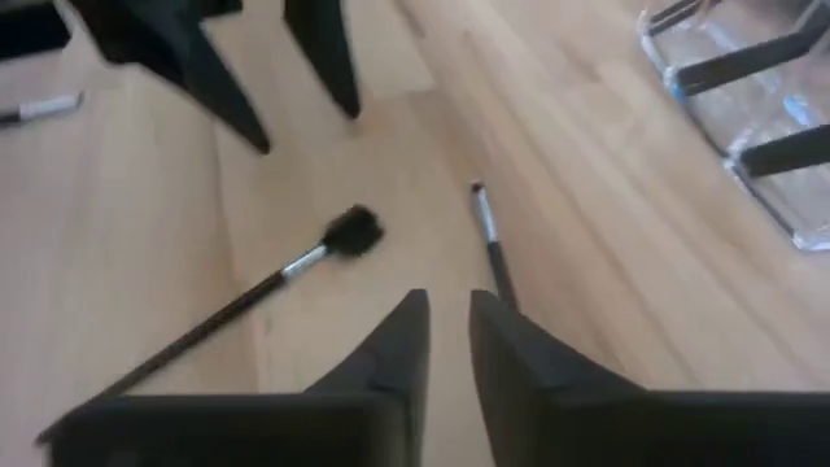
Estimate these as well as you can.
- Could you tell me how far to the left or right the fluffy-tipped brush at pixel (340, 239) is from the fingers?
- Something like 4.4 cm to the left.
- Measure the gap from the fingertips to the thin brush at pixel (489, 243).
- About 9.1 cm.
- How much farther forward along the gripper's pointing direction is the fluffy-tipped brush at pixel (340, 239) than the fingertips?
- 8.7 cm or so.
